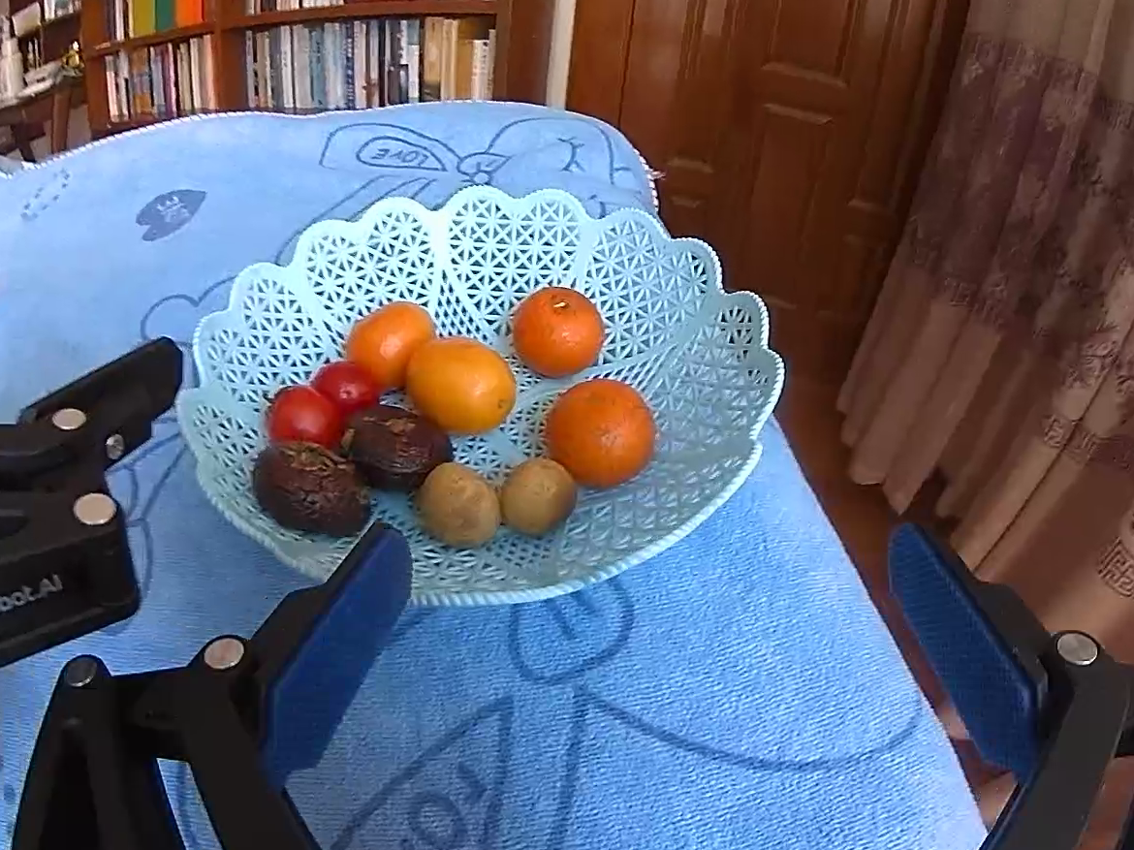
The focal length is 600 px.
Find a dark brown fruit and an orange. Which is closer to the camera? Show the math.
Dark brown fruit: at (313, 491), depth ≈ 14.7 cm
Orange: at (598, 430), depth ≈ 19.6 cm
Compare the depths: 14.7 < 19.6
Closer to the camera: dark brown fruit
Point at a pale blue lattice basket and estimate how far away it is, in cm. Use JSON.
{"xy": [690, 342], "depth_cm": 24.4}
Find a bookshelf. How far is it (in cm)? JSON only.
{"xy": [518, 15], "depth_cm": 99.4}
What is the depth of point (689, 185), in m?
1.321
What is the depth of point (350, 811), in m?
0.108
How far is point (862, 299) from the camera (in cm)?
138.2
